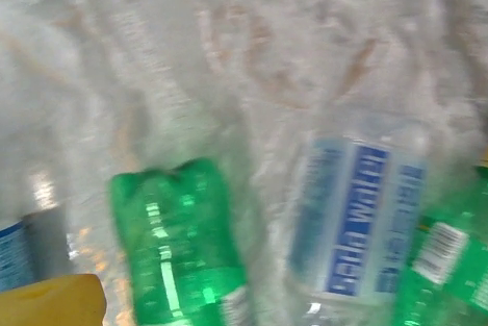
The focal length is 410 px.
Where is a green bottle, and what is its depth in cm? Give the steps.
Pixel: (193, 303)
Edges: (133, 291), (243, 269)
Apparent size = √((243 - 133)² + (291 - 269)²) = 112 px
True size ≈ 5.3 cm
Distance = focal length × true size / apparent size = 410 × 5.3 / 112 = 19.4 cm
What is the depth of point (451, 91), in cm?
28.1
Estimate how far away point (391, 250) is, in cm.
21.0
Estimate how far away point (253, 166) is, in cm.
25.4
